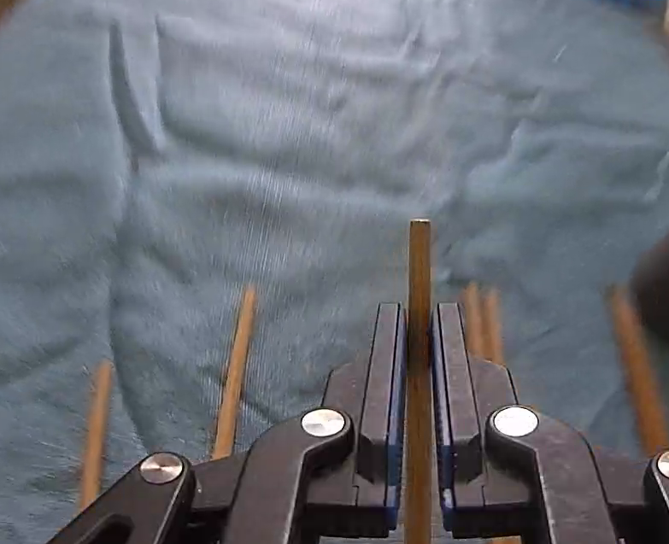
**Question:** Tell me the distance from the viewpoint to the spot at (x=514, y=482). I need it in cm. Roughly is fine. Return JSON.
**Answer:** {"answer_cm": 7}

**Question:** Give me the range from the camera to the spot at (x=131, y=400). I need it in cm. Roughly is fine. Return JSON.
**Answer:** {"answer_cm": 20}

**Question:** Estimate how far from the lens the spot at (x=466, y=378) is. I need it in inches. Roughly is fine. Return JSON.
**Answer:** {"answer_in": 4}

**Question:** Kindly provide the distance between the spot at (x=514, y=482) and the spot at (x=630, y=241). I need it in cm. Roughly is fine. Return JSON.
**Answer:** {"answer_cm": 29}

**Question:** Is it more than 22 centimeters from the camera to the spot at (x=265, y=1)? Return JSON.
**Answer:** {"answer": true}

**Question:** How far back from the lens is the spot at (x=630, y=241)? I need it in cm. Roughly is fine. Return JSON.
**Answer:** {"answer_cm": 30}

